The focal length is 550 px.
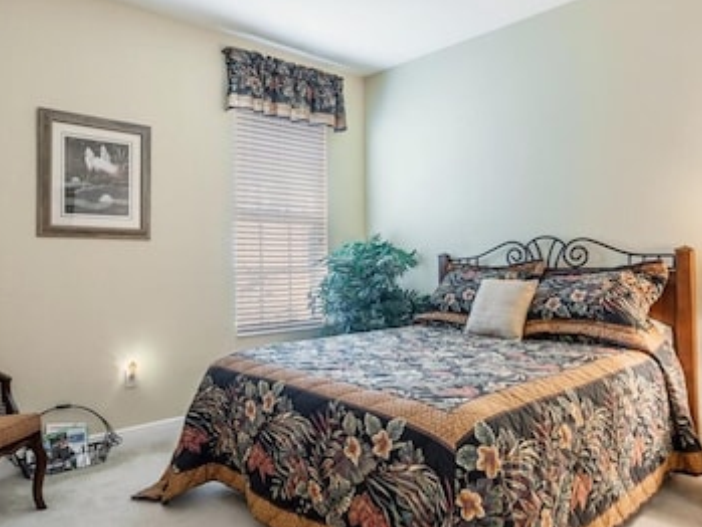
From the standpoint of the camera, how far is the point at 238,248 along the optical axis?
13.7ft

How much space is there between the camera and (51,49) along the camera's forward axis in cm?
312

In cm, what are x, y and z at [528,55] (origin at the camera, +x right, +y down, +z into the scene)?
(122, -147, 393)

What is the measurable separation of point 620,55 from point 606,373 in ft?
6.84

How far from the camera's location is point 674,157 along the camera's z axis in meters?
3.35

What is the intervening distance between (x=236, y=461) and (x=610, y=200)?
2732mm

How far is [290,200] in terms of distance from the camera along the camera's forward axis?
178 inches

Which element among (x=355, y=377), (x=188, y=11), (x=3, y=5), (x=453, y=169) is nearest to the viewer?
(x=355, y=377)

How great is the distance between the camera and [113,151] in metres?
3.41

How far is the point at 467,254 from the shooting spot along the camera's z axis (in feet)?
14.3

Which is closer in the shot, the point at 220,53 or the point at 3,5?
the point at 3,5

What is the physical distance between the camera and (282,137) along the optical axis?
14.6ft

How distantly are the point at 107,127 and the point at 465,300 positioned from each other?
257cm

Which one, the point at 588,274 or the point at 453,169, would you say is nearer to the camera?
the point at 588,274

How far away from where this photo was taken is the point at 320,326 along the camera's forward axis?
4.78 metres

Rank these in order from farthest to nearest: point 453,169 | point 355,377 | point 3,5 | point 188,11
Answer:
1. point 453,169
2. point 188,11
3. point 3,5
4. point 355,377

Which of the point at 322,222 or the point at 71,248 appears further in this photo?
the point at 322,222

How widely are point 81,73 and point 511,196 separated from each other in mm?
3029

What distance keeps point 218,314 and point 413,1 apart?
2.54 m

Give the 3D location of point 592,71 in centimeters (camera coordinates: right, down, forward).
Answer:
(153, -125, 364)

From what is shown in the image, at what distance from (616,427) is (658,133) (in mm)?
1865

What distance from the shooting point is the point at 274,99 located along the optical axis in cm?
426

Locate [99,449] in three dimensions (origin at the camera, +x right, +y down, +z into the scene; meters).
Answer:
(-1.50, 1.10, 3.22)
